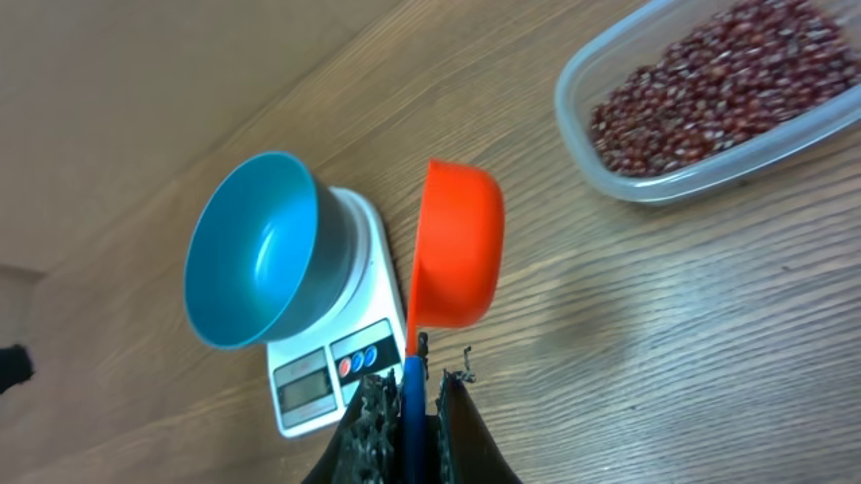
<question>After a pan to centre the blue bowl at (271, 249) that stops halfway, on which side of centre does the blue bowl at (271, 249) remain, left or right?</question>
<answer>left</answer>
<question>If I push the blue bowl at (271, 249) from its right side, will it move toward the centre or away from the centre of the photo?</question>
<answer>away from the centre</answer>
